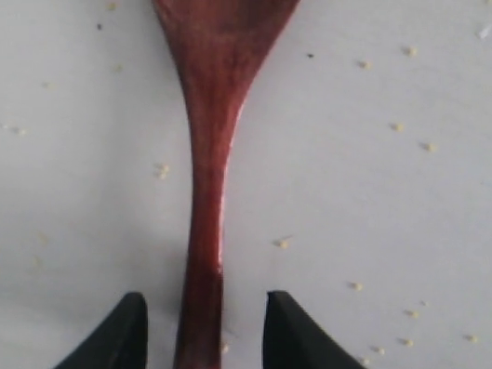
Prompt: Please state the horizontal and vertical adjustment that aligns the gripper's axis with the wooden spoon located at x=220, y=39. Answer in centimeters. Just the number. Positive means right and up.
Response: (0.3, 7.0)

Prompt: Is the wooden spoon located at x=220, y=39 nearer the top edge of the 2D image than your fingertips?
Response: yes

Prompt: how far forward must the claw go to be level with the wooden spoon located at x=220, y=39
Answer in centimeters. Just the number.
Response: 0.7

